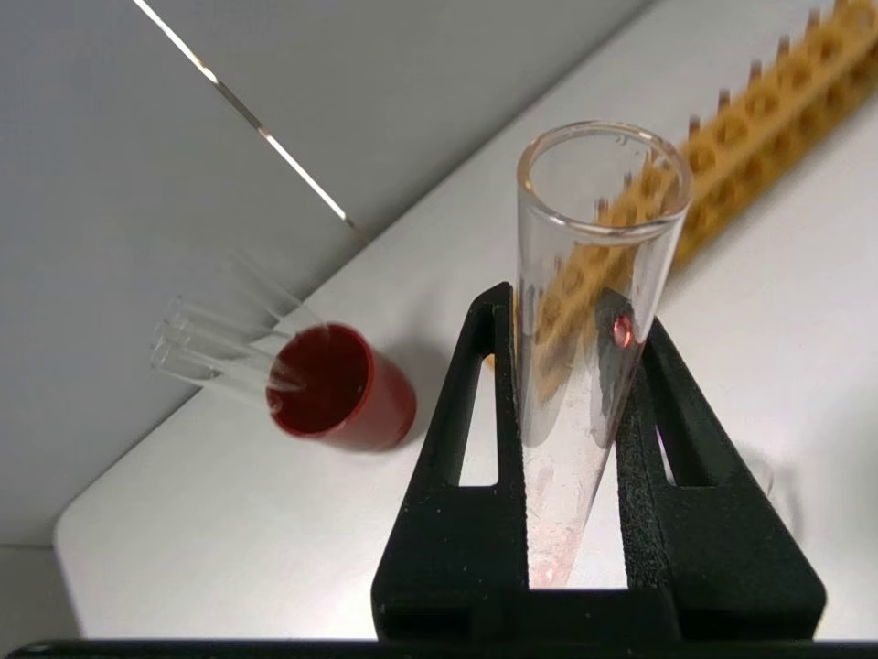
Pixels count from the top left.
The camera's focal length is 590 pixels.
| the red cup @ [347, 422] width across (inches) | 4 |
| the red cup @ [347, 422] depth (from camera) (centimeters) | 38 |
